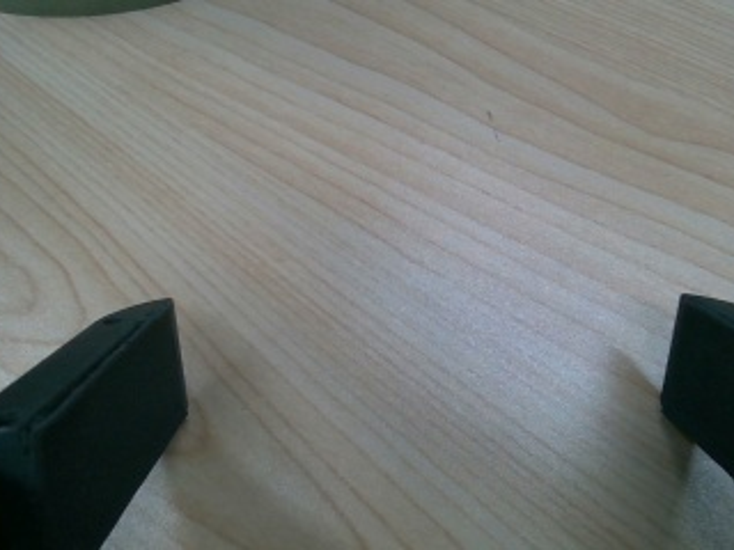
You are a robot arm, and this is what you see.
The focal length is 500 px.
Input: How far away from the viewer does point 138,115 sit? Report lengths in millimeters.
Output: ~131 mm
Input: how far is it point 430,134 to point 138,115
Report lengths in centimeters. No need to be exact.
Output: ~8 cm
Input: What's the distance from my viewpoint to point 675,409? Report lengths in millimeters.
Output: ~88 mm
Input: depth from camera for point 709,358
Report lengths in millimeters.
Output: ~71 mm
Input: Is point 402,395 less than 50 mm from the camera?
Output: no
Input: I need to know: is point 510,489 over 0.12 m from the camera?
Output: no
